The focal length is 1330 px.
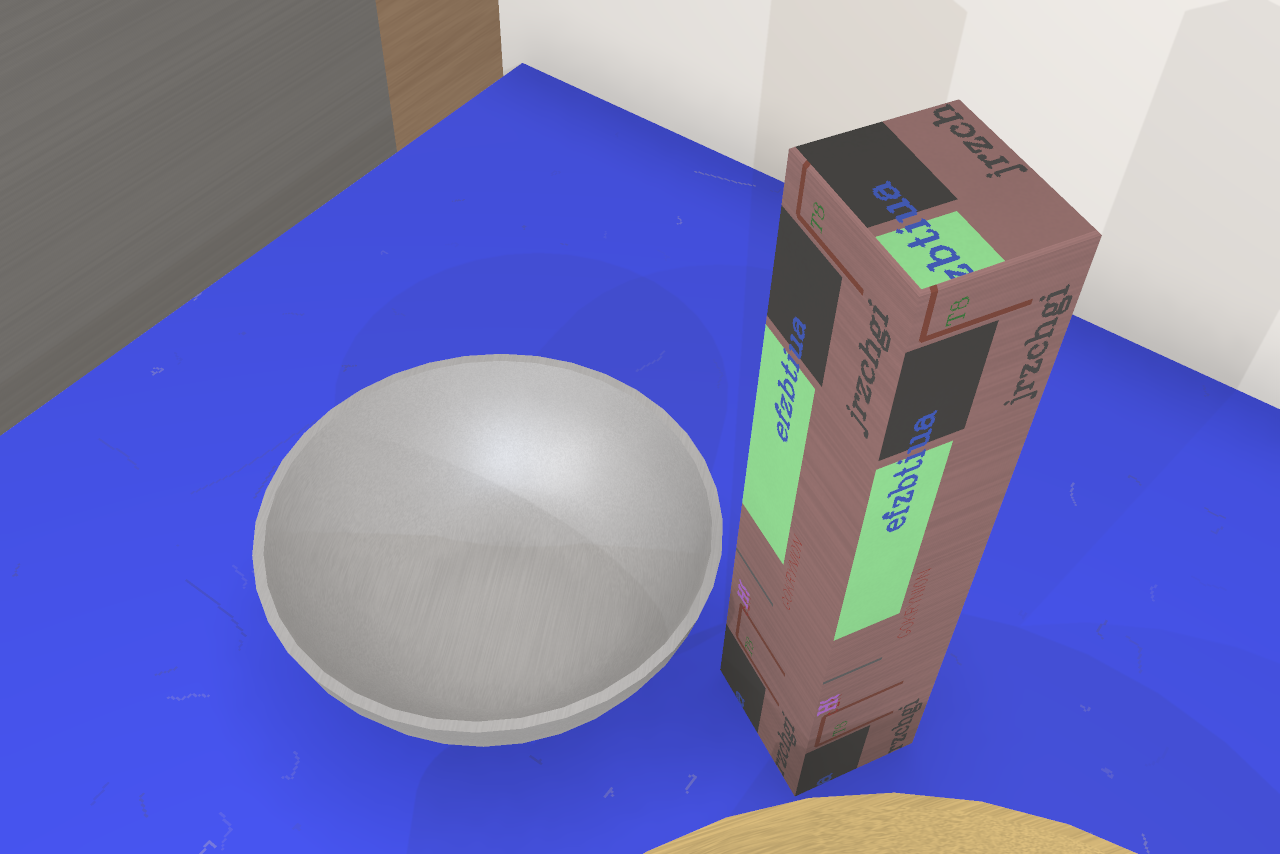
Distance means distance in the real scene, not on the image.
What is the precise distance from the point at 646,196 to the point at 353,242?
0.387ft

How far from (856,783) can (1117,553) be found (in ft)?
0.40

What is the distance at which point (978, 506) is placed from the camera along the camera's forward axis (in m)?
0.29

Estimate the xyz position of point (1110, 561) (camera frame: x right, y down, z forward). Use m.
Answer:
(0.150, 0.043, 0.423)

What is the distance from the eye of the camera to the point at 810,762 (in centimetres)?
35.4

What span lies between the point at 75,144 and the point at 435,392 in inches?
9.85

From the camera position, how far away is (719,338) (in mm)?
485

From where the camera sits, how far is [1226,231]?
43.8 cm

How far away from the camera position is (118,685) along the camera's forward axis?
386 mm

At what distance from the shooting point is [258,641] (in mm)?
397

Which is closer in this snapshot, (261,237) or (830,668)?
(830,668)

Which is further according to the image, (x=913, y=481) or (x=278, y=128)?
(x=278, y=128)

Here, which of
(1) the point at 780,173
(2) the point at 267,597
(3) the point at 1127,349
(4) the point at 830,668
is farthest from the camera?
(1) the point at 780,173

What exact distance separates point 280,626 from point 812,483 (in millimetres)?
148

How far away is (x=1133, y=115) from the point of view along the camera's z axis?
432mm

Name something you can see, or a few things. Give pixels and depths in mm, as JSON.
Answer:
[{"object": "box", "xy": [888, 422], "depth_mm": 248}]

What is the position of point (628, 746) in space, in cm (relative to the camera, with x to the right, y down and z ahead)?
(-0.3, 9.1, 37.7)

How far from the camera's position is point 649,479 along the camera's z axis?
405 mm
